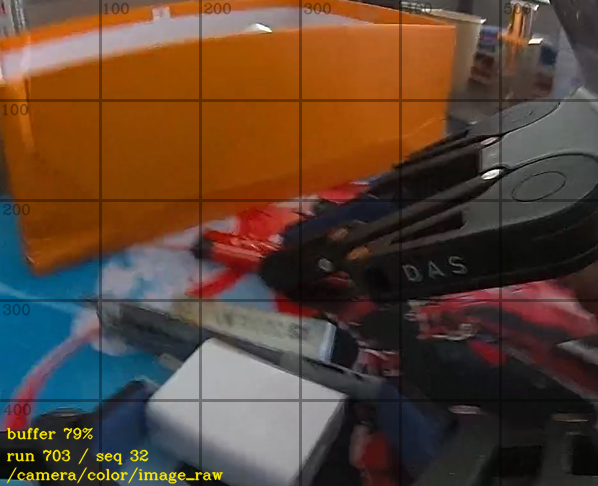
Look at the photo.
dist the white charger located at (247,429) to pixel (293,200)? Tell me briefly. 181 mm or so.
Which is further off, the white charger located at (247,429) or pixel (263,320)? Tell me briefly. Looks like pixel (263,320).
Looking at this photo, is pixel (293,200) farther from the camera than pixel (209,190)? Yes.
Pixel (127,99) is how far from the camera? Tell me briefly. 198 mm.
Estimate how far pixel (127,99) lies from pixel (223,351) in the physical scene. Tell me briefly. Approximately 125 mm.
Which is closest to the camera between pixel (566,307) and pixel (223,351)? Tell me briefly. Pixel (223,351), it seems.
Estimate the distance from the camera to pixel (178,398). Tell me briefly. Approximately 127 mm.
